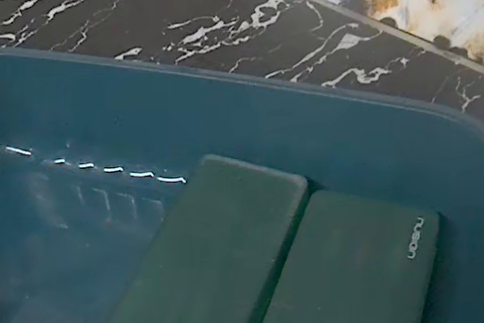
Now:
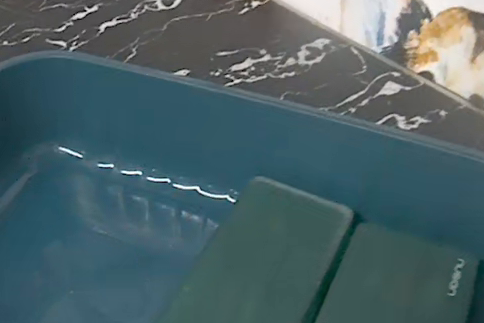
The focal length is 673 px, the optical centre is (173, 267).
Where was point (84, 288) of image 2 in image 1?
[41, 291]
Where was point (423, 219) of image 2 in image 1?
[379, 179]
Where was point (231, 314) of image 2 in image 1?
[183, 304]
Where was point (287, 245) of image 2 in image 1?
[239, 224]
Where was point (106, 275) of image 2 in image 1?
[62, 275]
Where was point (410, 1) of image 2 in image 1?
out of view
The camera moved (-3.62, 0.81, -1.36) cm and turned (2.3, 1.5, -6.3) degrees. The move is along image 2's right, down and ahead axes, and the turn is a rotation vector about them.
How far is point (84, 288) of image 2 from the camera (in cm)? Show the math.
Match in image 1: (41, 291)
Lens distortion: small
Without the rotation = (41, 291) rotated by (-2.3, -1.5, 6.3) degrees = (19, 303)
Disparity in x = 19 - 84 = -65 px
Pixels from centre = 19 - 173 = -154 px
Depth = (focal length * move right - pixels from centre * move ahead) / disparity = (673 * (-3.62) - (-154) * (-1.36)) / (-65) = (-2436.26 - 209.44) / (-65) = -2645.7 / (-65) = 40.7 cm
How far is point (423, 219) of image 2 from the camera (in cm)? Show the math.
Match in image 1: (379, 179)
Lens distortion: small, but non-square pixels can throw off triangulation
Depth by eye ≈ 37.9 cm
